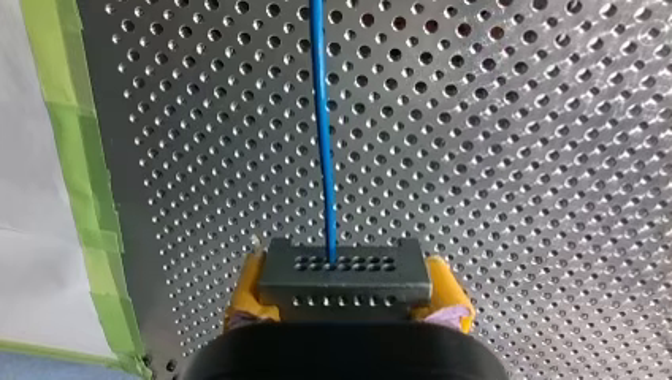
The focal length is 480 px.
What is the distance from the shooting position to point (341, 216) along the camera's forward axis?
39.8 centimetres

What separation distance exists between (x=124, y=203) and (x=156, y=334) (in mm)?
187

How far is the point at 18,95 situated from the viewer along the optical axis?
370 mm

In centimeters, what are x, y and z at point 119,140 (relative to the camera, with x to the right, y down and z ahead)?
(-17.3, -5.0, 38.0)

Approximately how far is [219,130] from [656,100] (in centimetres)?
30.1

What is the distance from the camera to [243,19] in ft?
1.018

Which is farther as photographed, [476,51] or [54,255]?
[54,255]

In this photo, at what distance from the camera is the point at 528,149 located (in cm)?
34.2

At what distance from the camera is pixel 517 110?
32.5 cm

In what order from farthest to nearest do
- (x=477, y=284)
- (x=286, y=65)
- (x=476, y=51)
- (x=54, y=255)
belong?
(x=54, y=255) → (x=477, y=284) → (x=286, y=65) → (x=476, y=51)

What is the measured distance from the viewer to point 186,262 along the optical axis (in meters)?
0.456

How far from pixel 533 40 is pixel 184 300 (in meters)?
0.394

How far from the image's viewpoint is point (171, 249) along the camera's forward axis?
448 millimetres

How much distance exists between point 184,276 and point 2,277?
0.219 metres

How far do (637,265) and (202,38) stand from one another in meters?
0.380

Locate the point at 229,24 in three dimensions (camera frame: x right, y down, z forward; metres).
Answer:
(-0.071, -0.117, 0.313)

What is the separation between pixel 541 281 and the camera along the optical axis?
1.363ft

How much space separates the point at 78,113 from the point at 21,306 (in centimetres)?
30.0

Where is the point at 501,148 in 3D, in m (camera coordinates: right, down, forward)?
(0.118, -0.040, 0.344)

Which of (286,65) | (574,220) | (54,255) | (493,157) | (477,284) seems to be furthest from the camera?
(54,255)

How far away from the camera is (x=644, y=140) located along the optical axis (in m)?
0.327

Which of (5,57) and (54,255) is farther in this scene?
(54,255)

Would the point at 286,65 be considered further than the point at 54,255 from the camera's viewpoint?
No
